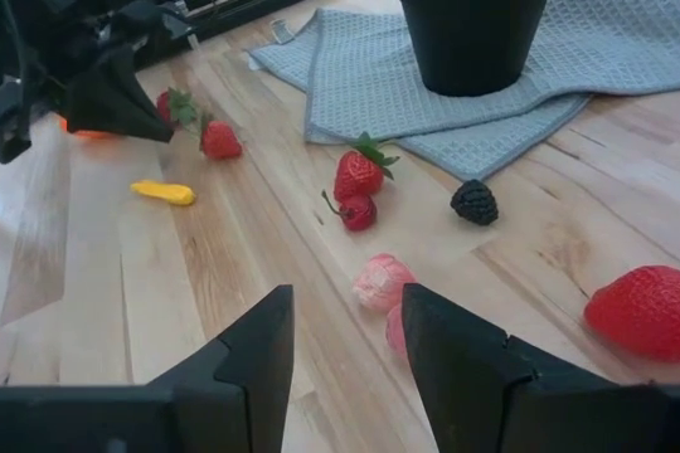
Jaw opening for the dark berry at x=474, y=201? Use centimetres.

around 2.7 cm

What's the camera depth reading for the large strawberry at x=649, y=312? Use centimetres.

around 15.9 cm

From where this photo was taken, how far away is the dark berry at x=474, y=201? Use centimetres.

around 23.3 cm

